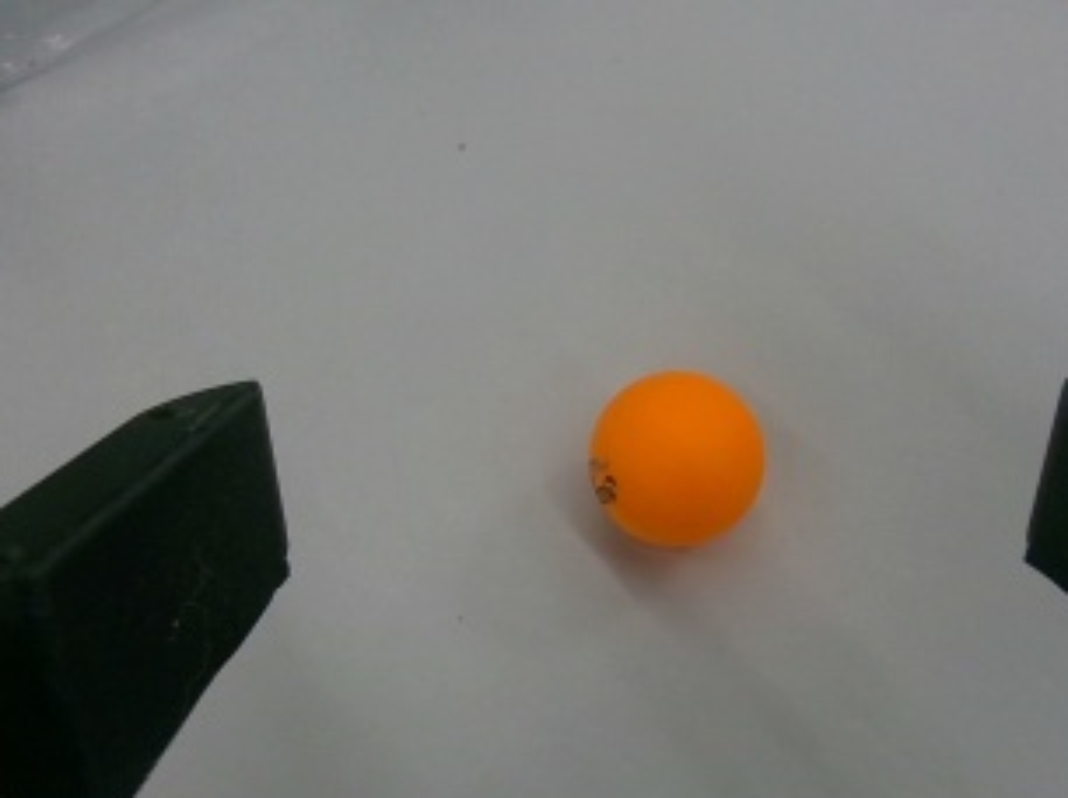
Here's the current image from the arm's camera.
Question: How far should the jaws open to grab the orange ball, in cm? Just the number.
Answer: 3.9

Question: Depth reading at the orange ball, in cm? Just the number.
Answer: 16.3

